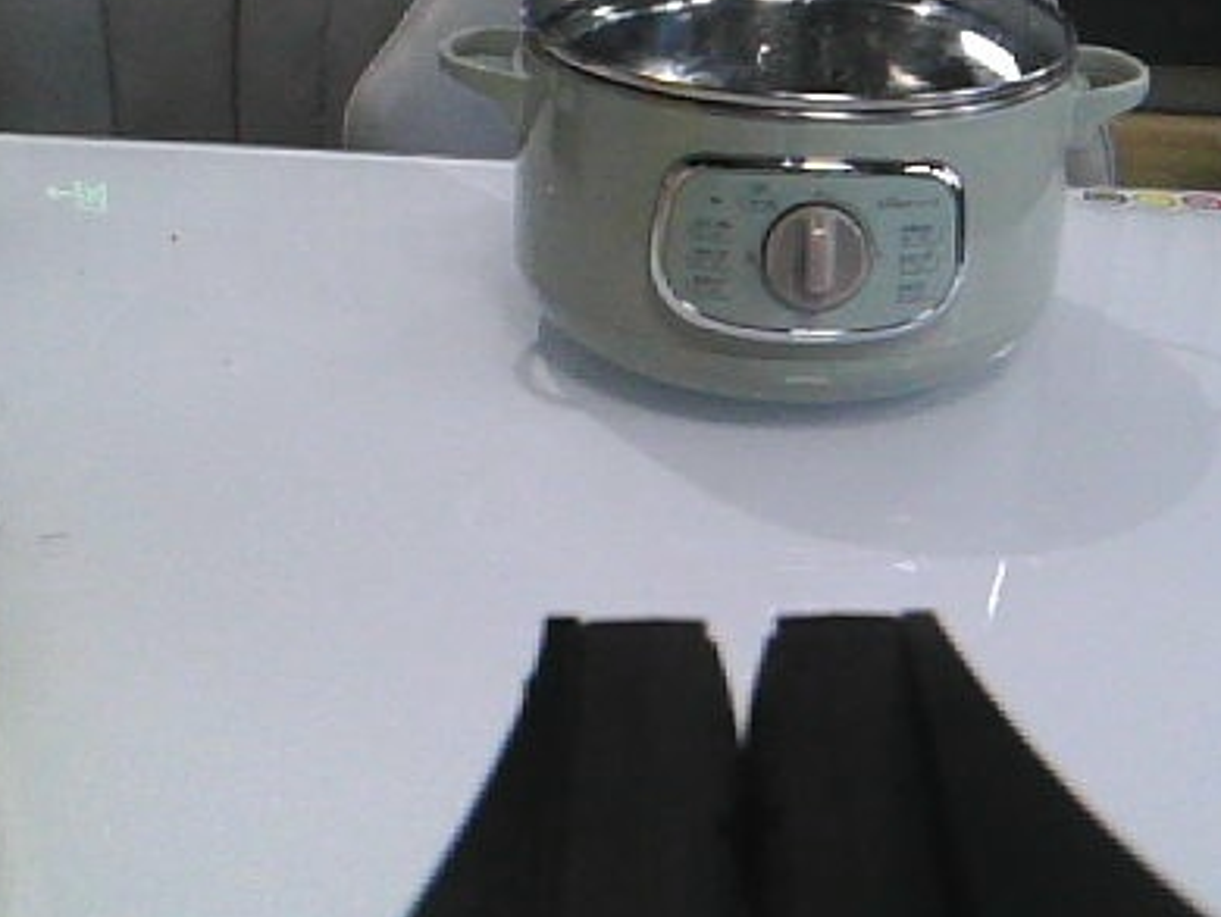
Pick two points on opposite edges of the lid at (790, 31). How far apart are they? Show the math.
True size ≈ 22.9 cm
Opposite edges: (530, 31), (1069, 31)
Apparent size = 1069 - 530 = 539 px
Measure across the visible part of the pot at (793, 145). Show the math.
True size ≈ 24.9 cm
Opposite edges: (530, 278), (1071, 38)
Apparent size = sqrt((1071 - 530)^2 + (278 - 38)^2) = 592 px
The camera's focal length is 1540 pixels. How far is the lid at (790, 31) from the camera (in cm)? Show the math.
Distance from the camera = focal length * true size / apparent size = 1540 * 22.9 / 539 = 65.4 cm
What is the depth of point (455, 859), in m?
0.089
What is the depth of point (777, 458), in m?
0.609
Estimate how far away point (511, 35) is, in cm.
68.7
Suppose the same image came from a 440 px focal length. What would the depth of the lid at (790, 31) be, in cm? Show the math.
Distance from the camera = focal length * true size / apparent size = 440 * 22.9 / 539 = 18.7 cm
